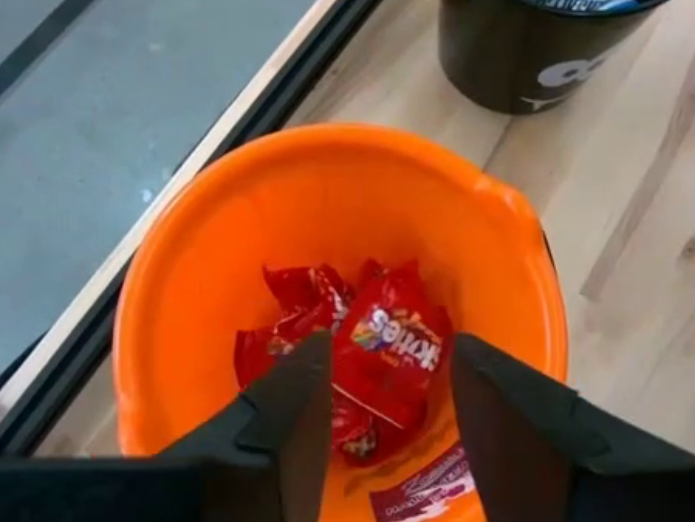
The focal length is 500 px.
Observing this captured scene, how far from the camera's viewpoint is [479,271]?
0.222 metres

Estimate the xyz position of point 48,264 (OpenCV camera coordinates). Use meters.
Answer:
(-0.719, 0.008, 1.199)

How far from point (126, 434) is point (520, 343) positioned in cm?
15.0

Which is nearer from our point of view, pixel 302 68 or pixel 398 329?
pixel 398 329

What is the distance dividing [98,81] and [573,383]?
4.650ft

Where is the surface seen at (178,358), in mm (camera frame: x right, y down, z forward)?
(-70, 41, 208)

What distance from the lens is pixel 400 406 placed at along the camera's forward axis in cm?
24.7

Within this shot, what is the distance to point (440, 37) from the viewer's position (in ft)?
1.127

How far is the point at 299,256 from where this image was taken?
26.9 centimetres

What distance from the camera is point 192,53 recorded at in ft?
4.411

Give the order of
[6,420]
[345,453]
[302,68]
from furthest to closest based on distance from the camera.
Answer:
[302,68], [6,420], [345,453]

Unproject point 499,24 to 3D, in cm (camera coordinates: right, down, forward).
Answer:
(8.1, -12.6, 26.7)

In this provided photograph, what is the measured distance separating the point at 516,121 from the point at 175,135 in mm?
1102

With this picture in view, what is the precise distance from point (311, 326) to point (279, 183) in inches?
2.87

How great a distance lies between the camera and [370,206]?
0.780 ft

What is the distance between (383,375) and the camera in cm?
24.3

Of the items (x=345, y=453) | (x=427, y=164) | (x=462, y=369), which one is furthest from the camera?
(x=345, y=453)

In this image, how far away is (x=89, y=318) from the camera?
1.014 ft

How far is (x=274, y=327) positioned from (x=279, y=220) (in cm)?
6.3

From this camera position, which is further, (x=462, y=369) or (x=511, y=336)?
(x=511, y=336)

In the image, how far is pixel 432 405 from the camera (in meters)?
0.253

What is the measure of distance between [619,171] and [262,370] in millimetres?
271

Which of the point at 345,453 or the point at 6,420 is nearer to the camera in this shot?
the point at 345,453
